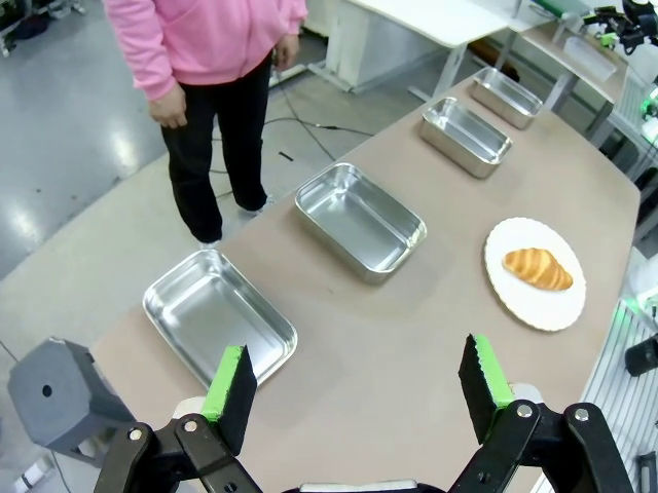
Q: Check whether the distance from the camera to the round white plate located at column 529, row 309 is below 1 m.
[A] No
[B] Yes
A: B
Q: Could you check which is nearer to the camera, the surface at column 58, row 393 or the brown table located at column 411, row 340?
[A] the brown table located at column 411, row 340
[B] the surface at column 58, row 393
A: A
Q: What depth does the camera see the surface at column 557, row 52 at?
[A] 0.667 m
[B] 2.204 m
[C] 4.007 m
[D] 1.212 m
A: D
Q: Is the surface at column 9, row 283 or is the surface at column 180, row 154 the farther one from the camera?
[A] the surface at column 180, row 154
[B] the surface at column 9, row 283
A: B
